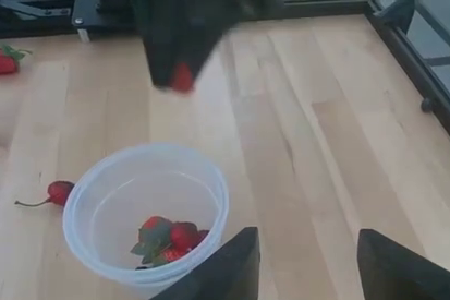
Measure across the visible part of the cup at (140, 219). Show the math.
True span ≈ 10.8 cm
Edge pixels: (81, 261), (216, 166)
Apparent span = √((216 - 81)² + (261 - 166)²) = 165 px
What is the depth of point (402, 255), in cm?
8.6
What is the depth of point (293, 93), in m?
0.444
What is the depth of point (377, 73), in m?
0.479
